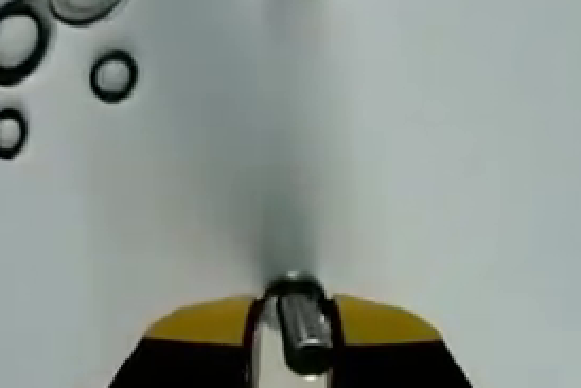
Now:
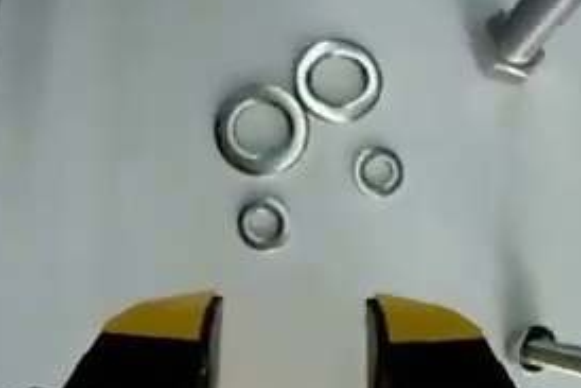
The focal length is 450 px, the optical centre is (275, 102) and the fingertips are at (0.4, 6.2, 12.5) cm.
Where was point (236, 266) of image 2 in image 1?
out of view
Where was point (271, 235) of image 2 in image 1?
[15, 144]
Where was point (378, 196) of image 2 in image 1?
[111, 101]
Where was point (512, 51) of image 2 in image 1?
out of view
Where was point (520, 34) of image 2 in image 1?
out of view
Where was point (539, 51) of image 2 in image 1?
out of view
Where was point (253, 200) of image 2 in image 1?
[3, 111]
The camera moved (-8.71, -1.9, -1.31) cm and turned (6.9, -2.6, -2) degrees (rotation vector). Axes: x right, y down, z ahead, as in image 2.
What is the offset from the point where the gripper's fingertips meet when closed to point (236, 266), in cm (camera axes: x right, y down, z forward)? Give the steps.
Same point in image 1: out of view, so can't triangulate
Estimated depth: about 15.3 cm
Right of the camera: about -1.4 cm
Down from the camera: about 5.9 cm
Offset = (right, down, depth) - fingertips = (-1.4, 5.9, 15.3) - (0.4, 6.2, 12.5) = (-1.8, -0.3, 2.8) cm
Between the fingers? no
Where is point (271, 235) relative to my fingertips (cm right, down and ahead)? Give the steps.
Same point in image 1: (15, 144)
Lens distortion: too large to triangulate
Estimated depth: about 15.7 cm
Right of the camera: about -0.1 cm
Down from the camera: about 4.8 cm
Offset = (right, down, depth) - fingertips = (-0.1, 4.8, 15.7) - (0.4, 6.2, 12.5) = (-0.5, -1.4, 3.2) cm
Between the fingers? no
